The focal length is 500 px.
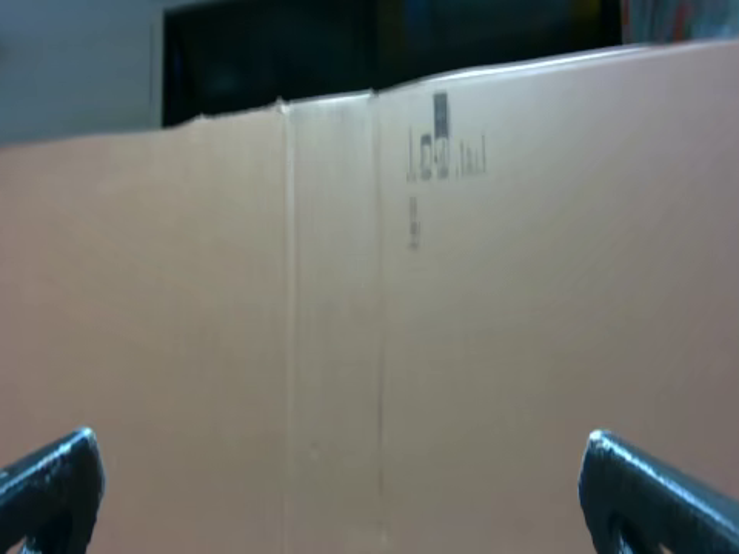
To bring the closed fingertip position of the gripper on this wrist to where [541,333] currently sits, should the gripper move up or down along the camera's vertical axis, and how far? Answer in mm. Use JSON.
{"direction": "down", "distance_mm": 38}

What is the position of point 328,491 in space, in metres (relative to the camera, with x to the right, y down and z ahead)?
(-0.059, 0.306, 0.709)

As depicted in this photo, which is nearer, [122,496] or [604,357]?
[604,357]

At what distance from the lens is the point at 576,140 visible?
658 millimetres

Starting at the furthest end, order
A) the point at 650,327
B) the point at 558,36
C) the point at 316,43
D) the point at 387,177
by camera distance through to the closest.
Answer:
the point at 316,43 → the point at 558,36 → the point at 387,177 → the point at 650,327

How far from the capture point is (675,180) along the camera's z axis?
62.7 cm

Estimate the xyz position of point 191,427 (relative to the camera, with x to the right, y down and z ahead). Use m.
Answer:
(-0.280, 0.236, 0.768)

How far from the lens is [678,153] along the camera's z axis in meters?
0.628

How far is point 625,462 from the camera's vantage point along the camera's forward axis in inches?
3.29

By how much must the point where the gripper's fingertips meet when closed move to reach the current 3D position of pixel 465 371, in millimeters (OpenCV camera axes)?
(133, 92, 581)

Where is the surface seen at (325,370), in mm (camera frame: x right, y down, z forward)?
(-65, 135, 723)

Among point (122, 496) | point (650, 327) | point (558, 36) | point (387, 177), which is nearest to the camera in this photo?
point (650, 327)

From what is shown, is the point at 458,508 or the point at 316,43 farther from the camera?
the point at 316,43

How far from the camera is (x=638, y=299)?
24.79 inches

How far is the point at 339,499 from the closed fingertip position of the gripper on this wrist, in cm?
67.2

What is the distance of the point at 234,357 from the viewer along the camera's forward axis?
0.759 m

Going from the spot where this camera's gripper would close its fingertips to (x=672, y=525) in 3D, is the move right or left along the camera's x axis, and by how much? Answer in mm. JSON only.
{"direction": "right", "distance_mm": 48}

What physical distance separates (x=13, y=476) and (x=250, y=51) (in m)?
2.409

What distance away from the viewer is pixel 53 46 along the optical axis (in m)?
2.799

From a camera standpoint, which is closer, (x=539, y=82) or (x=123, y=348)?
(x=539, y=82)

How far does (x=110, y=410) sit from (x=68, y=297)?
21.4cm

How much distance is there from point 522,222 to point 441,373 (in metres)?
0.228

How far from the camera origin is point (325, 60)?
2065 mm

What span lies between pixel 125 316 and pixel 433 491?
55.9 cm

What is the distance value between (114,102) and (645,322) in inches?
113.23

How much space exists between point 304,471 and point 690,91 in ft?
2.332

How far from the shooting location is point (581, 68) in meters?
0.663
